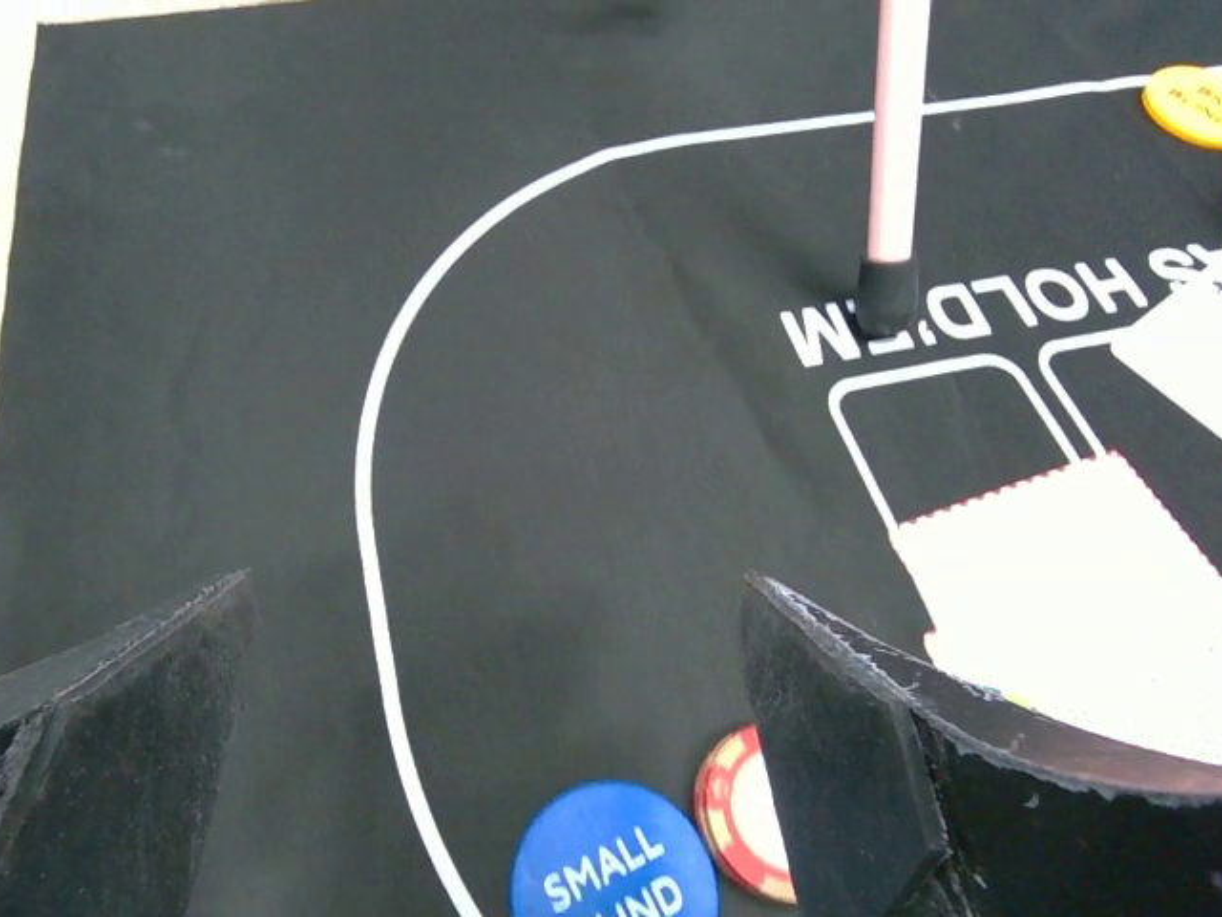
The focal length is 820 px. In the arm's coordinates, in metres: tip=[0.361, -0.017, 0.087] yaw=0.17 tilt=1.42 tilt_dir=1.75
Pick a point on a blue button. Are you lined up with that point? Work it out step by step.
Blue button: at (611, 860)
Spot straight below the gripper: (502, 718)
Offset right in the picture ~ 0.027 m
Offset up in the picture ~ -0.034 m
Picture right, in the arm's axes = (cos(yaw), sin(yaw)) = (cos(0.17), sin(0.17)) = (0.986, 0.169)
Picture up, in the arm's axes = (-sin(yaw), cos(yaw)) = (-0.169, 0.986)
Move = offset right * picture right + offset up * picture up = 0.027 * (0.986, 0.169) + (-0.034) * (-0.169, 0.986) = (0.032, -0.029) m
Goal = tip + move = (0.361, -0.017) + (0.032, -0.029) = (0.393, -0.046) m
Length of the move = sqrt(0.032**2 + (-0.029)**2) = 0.043 m
Lined up (within 0.02 m)? 0.043 >= 0.02, so no
